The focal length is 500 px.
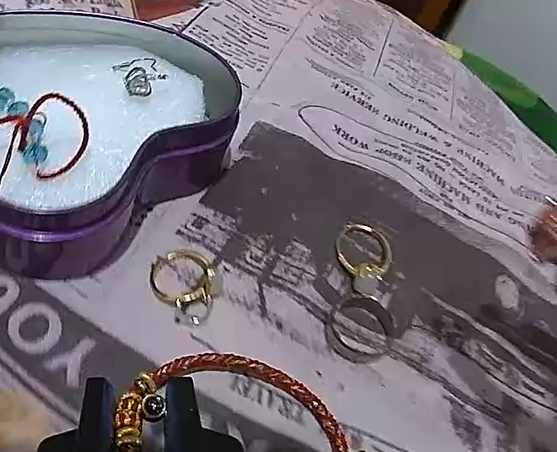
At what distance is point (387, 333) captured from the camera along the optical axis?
153 mm

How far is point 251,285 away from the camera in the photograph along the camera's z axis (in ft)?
0.50

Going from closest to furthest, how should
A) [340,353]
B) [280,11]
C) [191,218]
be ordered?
[340,353] → [191,218] → [280,11]

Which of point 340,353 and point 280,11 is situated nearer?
point 340,353

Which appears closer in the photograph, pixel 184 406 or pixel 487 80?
pixel 184 406

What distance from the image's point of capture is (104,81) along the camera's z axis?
161 millimetres

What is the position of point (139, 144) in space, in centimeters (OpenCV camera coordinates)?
(-4.1, -2.5, 14.5)

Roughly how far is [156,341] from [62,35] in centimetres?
11.8

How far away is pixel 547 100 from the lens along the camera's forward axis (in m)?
1.09

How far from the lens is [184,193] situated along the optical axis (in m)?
0.17

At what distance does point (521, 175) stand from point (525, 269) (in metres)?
0.07

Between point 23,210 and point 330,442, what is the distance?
10.0 cm

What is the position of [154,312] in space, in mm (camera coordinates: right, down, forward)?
(-35, 25, 140)

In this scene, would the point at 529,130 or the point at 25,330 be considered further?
the point at 529,130

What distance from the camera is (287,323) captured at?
0.484 ft

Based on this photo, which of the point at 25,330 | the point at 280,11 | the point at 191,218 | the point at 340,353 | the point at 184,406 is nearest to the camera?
the point at 184,406

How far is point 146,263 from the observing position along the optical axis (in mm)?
151

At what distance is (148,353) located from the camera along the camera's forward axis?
131 mm

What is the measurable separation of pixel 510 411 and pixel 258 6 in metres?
0.23

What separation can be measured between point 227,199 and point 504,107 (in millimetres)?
206

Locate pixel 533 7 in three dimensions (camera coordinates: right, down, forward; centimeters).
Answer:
(63.2, -50.6, 99.6)

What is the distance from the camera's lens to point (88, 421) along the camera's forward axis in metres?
0.09

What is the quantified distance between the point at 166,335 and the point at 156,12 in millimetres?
180
